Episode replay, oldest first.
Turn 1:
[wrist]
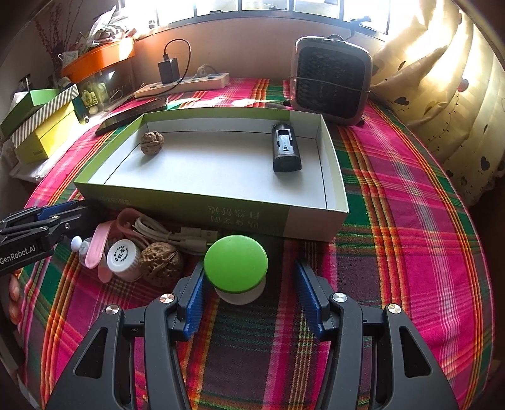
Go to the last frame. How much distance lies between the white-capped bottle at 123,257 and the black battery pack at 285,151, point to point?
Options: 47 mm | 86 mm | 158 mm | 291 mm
158 mm
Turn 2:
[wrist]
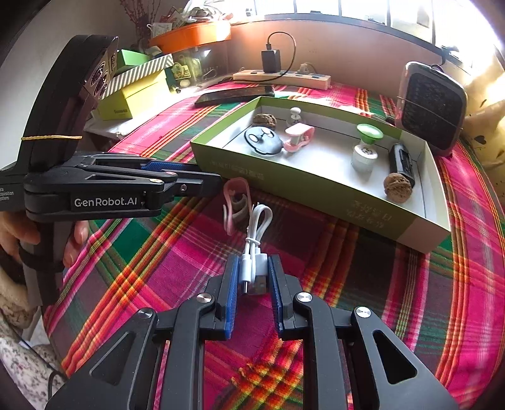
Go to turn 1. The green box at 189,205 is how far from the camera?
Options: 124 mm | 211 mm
124 mm
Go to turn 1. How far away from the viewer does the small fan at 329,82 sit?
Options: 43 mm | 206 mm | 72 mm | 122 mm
206 mm
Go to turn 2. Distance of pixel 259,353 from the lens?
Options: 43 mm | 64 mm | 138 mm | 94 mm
94 mm
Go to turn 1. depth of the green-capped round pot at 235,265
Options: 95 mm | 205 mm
95 mm
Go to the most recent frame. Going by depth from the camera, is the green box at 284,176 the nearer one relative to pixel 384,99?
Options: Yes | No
Yes
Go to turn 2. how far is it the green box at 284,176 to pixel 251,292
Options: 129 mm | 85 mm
85 mm
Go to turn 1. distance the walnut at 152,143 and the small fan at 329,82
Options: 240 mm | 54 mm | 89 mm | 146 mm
240 mm
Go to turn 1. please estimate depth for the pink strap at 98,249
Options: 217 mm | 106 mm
106 mm
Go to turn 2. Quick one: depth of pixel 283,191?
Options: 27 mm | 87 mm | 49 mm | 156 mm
156 mm
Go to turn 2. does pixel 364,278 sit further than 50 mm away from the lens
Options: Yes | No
Yes
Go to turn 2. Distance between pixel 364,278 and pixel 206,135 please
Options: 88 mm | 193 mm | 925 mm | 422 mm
193 mm
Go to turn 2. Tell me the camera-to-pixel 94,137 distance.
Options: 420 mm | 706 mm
706 mm
